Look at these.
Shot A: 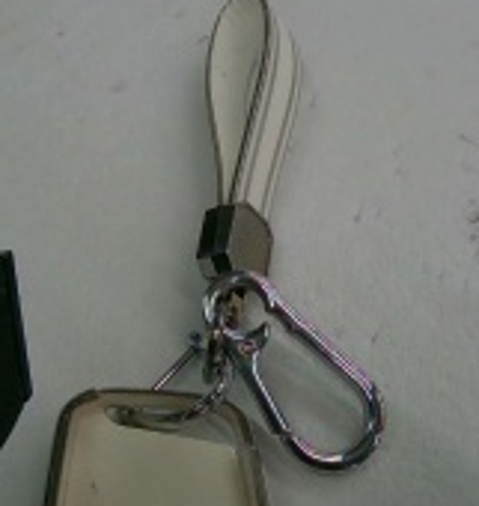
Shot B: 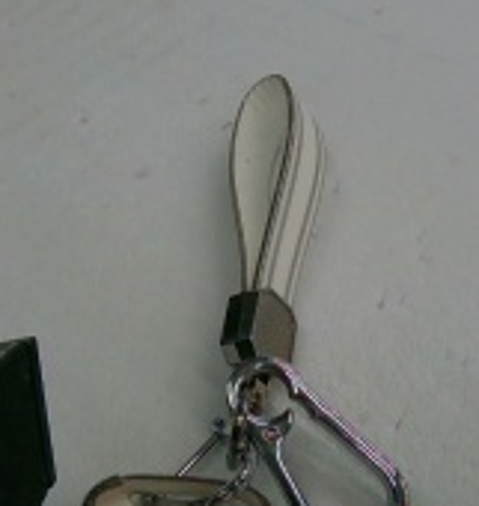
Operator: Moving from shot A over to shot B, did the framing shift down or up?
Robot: Up
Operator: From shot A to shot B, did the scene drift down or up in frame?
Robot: Down
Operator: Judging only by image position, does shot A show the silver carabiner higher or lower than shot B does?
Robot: Higher
